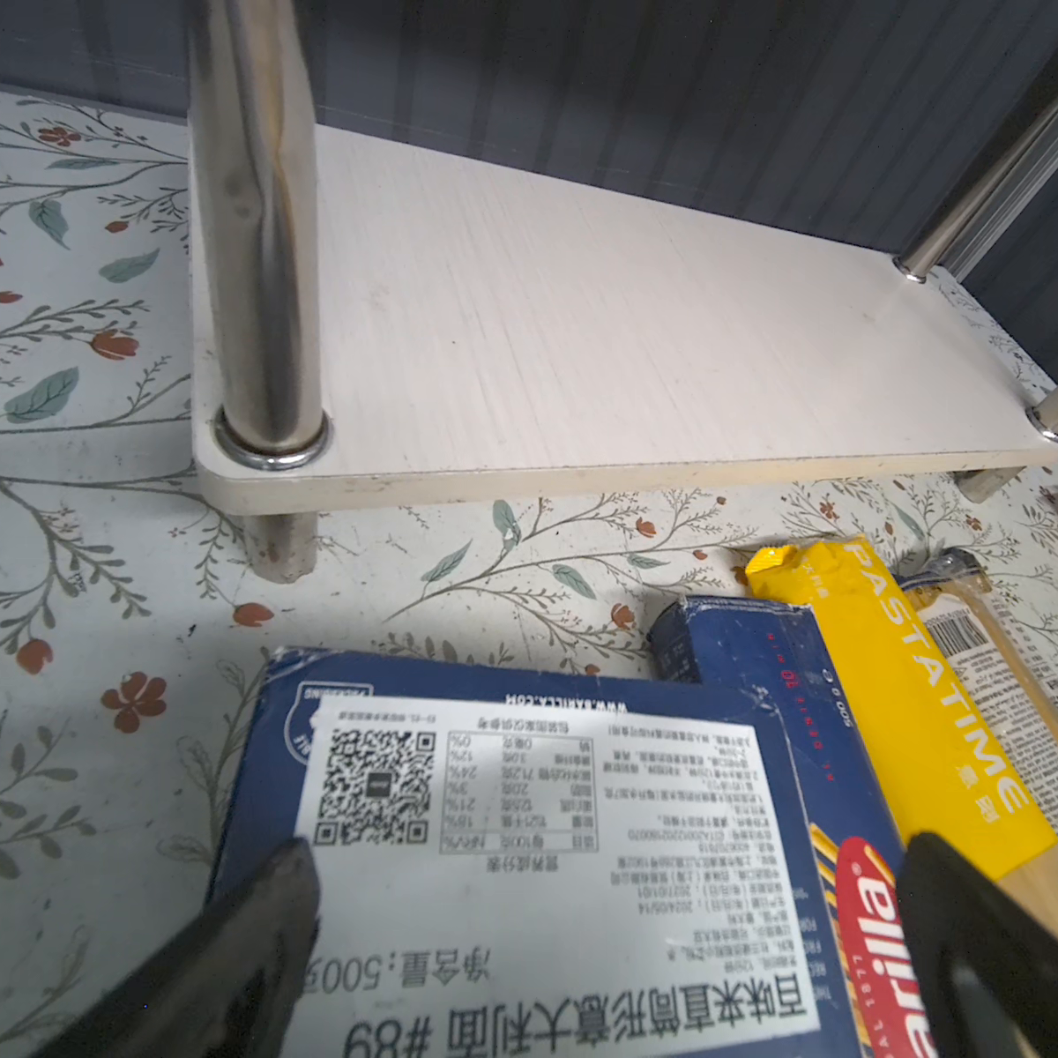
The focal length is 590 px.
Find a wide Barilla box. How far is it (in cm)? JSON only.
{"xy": [557, 831], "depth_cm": 13.3}
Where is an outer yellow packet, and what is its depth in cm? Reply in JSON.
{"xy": [951, 784], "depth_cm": 24.8}
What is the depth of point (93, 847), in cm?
16.0
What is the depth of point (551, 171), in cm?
50.2
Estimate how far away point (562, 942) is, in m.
0.122
